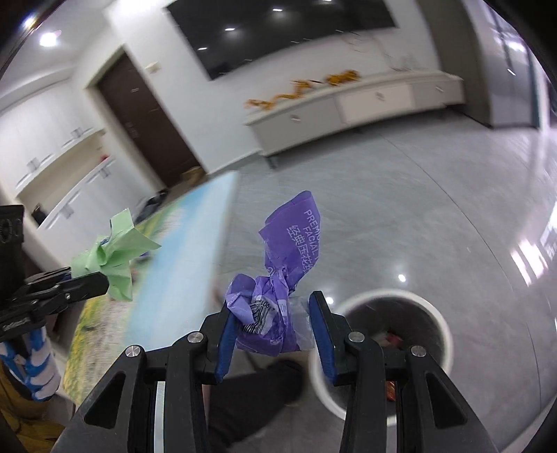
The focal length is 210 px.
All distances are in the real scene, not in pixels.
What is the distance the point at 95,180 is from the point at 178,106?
126.1 cm

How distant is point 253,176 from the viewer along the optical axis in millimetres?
1585

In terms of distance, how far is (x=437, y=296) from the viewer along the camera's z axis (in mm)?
500

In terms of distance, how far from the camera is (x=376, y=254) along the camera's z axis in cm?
70.8

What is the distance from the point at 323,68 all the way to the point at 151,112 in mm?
1967

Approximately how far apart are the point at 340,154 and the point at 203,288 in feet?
4.303

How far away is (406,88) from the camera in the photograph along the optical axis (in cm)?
100.7

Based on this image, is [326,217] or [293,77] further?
[293,77]

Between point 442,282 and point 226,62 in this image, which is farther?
point 226,62

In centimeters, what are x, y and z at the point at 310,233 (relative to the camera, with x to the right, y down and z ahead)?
(1.8, -0.4, 10.7)

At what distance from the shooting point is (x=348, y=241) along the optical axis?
80.1 cm

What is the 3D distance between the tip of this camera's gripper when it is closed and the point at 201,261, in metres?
0.210

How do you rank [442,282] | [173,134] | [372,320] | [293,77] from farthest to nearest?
1. [173,134]
2. [293,77]
3. [442,282]
4. [372,320]

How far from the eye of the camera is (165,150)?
2261 mm

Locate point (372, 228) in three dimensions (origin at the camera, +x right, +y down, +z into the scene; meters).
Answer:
(0.387, -0.056, 0.789)

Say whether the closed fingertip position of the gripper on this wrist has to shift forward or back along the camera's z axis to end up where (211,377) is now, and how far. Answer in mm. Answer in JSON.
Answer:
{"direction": "back", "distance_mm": 72}

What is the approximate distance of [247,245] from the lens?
1.053 m

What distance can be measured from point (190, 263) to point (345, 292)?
52.0 centimetres

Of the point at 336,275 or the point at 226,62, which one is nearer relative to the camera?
the point at 336,275

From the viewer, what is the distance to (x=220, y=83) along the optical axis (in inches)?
50.82

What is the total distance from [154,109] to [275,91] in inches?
61.85

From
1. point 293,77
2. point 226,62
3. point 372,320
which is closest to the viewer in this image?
point 372,320

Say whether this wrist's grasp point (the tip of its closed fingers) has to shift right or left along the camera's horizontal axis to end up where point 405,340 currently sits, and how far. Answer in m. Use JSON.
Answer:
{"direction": "right", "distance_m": 0.302}

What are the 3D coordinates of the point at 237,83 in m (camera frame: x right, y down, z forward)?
(-0.287, -1.221, 1.297)

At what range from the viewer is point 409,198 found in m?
0.801

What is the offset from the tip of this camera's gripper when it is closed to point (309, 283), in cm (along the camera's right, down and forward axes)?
(12.3, 10.8, 62.2)

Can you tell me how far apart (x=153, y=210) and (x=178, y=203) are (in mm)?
2086
